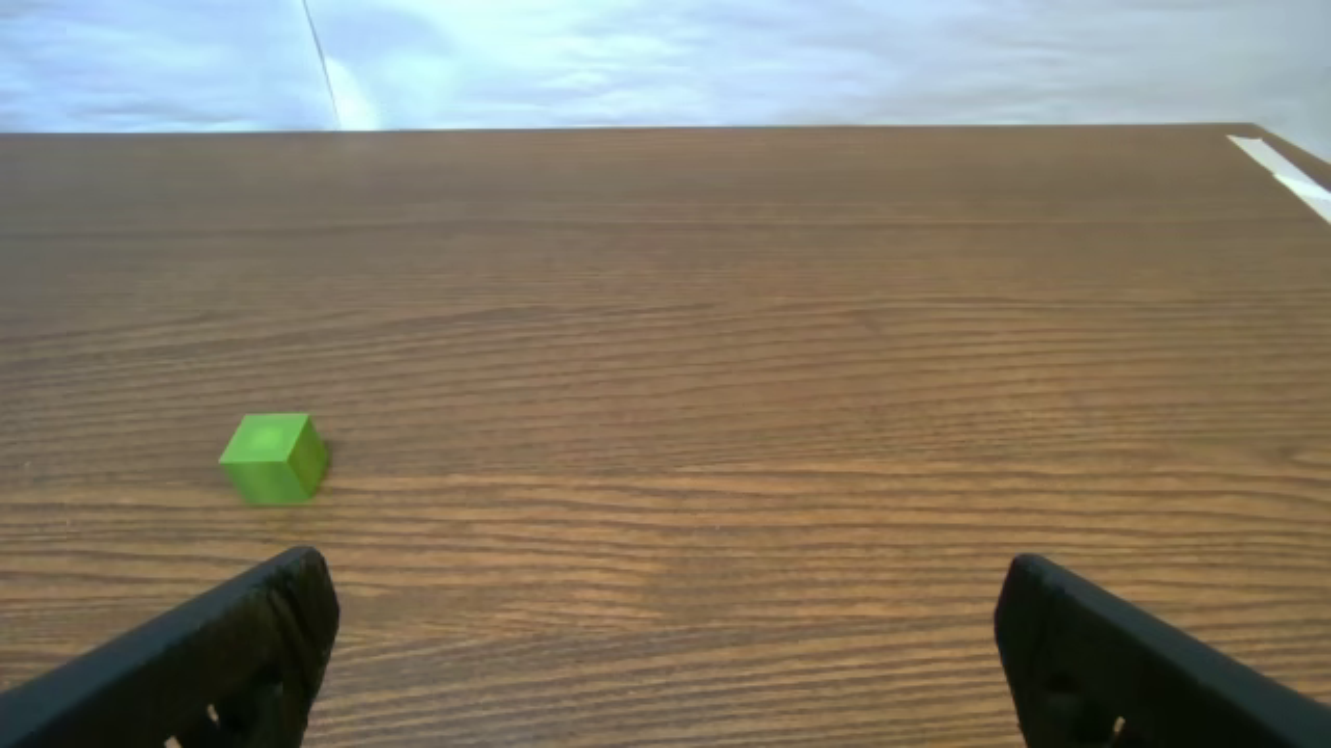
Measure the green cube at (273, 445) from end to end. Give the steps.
Actual span ≈ 3.7 cm
Edges: (273, 414), (273, 503)
Apparent span = 503 - 414 = 89 px
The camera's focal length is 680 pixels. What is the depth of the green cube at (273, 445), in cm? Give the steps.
Depth = focal length × actual span / apparent span = 680 × 3.7 / 89 = 28.3 cm
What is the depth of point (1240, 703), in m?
0.062
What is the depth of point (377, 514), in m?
0.273
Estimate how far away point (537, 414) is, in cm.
31.8
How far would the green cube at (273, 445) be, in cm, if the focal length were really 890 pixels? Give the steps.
Depth = focal length × actual span / apparent span = 890 × 3.7 / 89 = 37.0 cm
